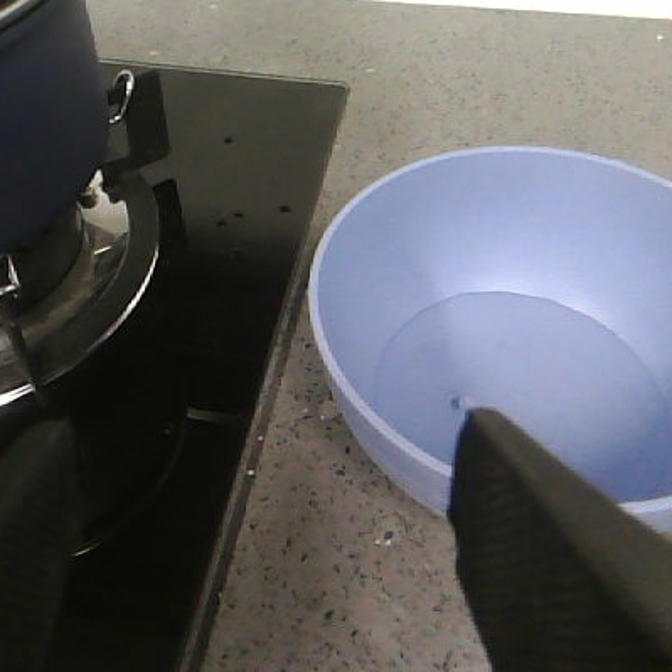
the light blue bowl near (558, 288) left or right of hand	right
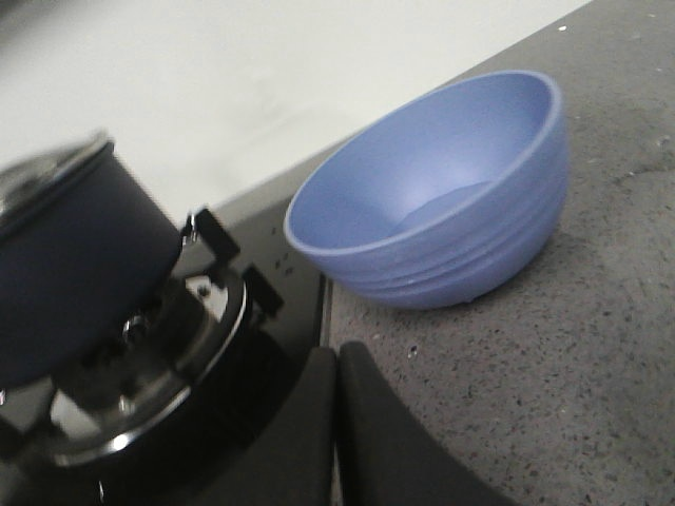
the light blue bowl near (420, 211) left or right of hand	right
